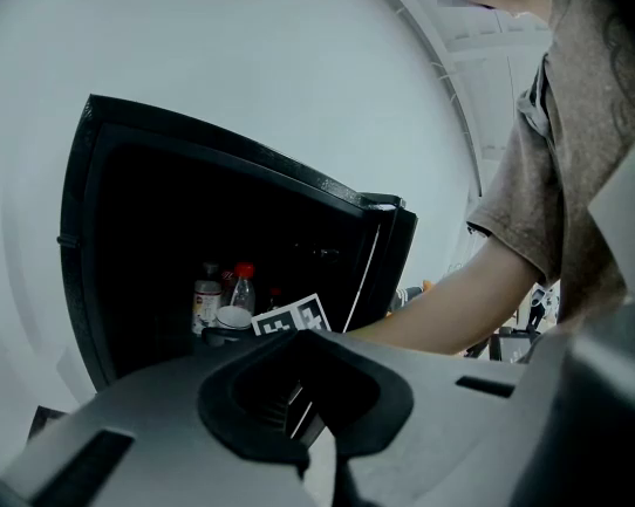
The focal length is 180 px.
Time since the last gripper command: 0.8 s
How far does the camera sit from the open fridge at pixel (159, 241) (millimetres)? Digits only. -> 301
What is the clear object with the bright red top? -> It is a clear bottle with a red cap.
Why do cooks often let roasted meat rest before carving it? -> Resting helps the meat hold on to its juices when it is cut.
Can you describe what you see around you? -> A dark, open compartment holds a few bottles, with a black-and-white patterned marker near its front. To the right, a person in a brownish short-sleeved shirt is reaching an arm toward it. The wall behind is pale, and part of my gripper fills the bottom of the view.
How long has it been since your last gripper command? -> It has been 0.8 seconds since my last gripper command.
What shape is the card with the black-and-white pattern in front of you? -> Flat and four-sided
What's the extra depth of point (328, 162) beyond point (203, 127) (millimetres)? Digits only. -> 533
